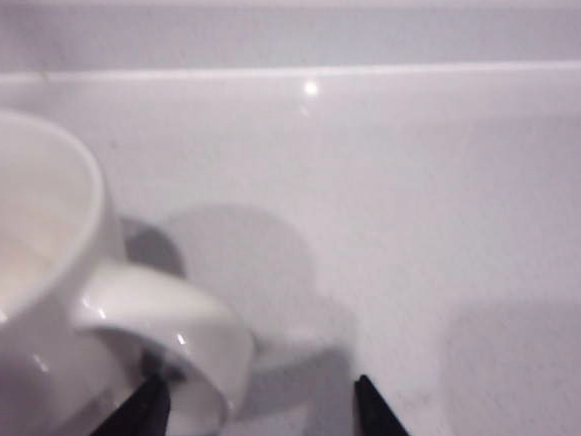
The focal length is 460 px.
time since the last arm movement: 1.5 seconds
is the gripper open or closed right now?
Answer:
it's open
Find the distance between the point at [459, 78] and the camera. Give it in millimetres.
Answer:
368
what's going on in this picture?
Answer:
a white mug sits at the left on a pale speckled surface, with two dark gripper tips poking in at the bottom.
Along the viewing direction, how far away is the point at [496, 286] in millimetres?
Answer:
217
Please tell me the depth of the white desk @ [431, 194] as seen from the camera. Give it in millimetres.
Answer:
263
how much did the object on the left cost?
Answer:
i can't tell what the mug cost from a photo.
Which one is less deep in the scene, the point at [530, 171] or the point at [107, 301]?
Answer:
point at [107, 301]
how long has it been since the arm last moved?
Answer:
it's been 1.5 seconds since the last arm movement.
